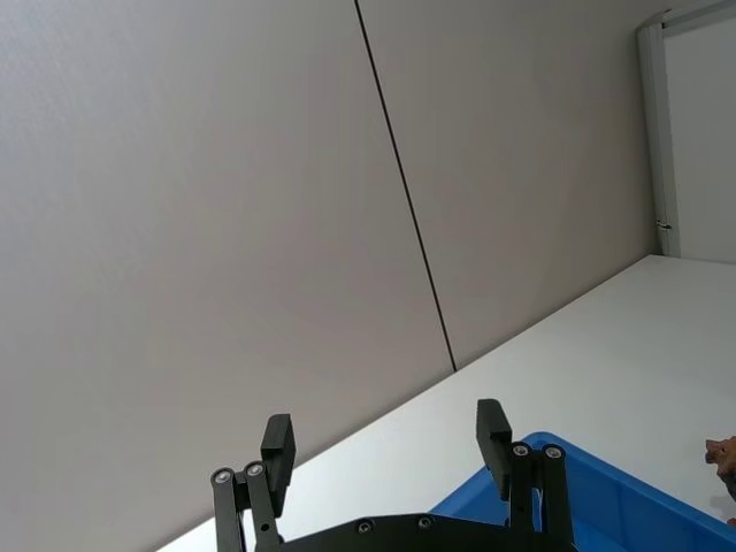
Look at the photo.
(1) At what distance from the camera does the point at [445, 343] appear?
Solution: 0.597 m
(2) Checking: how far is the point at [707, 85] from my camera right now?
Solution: 0.591 m
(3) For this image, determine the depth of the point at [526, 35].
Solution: 0.576 m
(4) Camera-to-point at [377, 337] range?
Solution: 0.548 m
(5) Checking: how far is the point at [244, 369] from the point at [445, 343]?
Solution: 0.261 m
